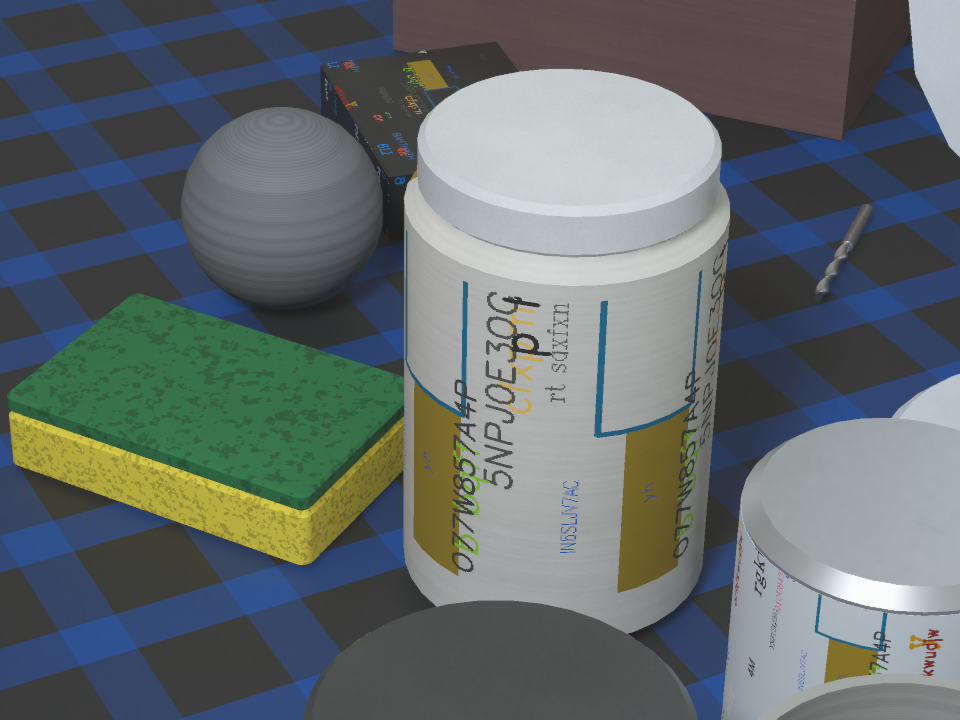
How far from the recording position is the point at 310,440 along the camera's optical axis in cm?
76.6

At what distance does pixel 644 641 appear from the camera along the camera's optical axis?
2.405 feet

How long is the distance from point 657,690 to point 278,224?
34.3 centimetres

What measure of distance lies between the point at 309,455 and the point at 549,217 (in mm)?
141

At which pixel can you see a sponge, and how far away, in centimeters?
(213, 427), 77.0 centimeters

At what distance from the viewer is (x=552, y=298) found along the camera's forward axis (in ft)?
2.170

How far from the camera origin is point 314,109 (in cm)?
99.7

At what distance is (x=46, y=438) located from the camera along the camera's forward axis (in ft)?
2.569

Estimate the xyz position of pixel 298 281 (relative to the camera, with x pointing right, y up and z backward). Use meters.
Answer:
(-0.059, 0.025, -0.845)

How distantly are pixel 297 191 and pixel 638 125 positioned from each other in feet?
0.577

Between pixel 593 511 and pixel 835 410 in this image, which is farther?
pixel 835 410

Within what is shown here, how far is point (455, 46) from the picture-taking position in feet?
3.371

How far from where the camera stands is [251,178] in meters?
0.835

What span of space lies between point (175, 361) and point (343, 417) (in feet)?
0.197

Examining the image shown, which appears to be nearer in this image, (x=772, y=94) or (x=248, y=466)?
(x=248, y=466)

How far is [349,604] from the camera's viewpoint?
745 millimetres

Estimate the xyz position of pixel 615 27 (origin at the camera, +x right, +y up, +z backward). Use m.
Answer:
(0.051, 0.126, -0.995)

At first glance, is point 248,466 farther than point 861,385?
No

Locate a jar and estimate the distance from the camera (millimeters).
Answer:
[562, 344], 669 millimeters
